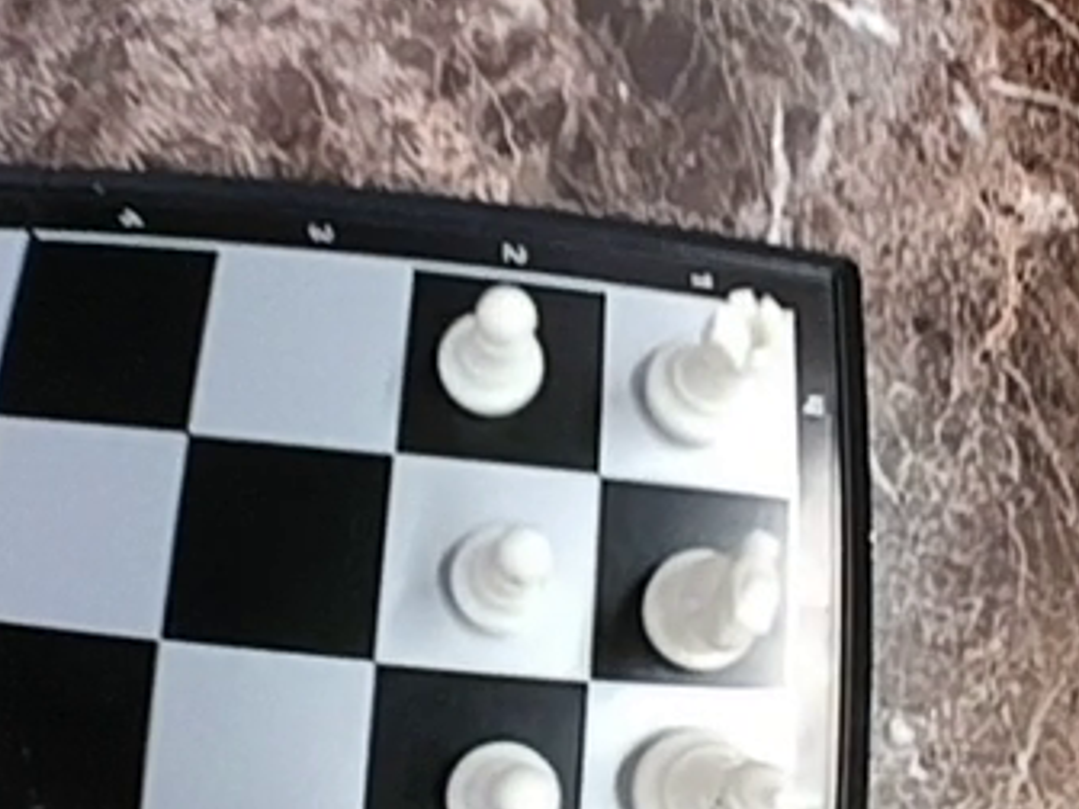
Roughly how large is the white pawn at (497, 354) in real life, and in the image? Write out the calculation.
Real size ≈ 1.6 cm
Edge pixels: (462, 319), (534, 391)
Size in pixels = √((534 - 462)² + (391 - 319)²) = 102 px
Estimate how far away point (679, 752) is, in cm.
15.2
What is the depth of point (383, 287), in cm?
17.2
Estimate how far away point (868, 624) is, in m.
0.17
